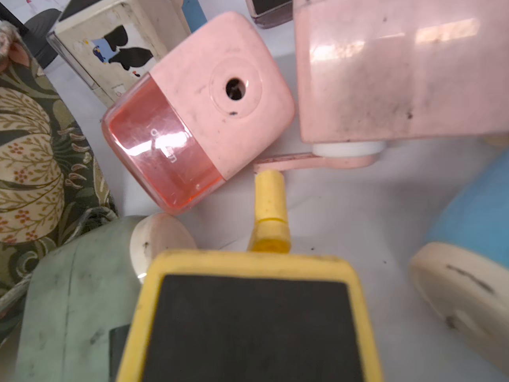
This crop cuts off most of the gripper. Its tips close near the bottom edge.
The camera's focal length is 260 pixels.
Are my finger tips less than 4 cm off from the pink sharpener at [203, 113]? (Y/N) N.
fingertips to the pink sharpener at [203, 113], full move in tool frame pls Left: 1.6 cm, up: 7.1 cm, forward: 5.1 cm.
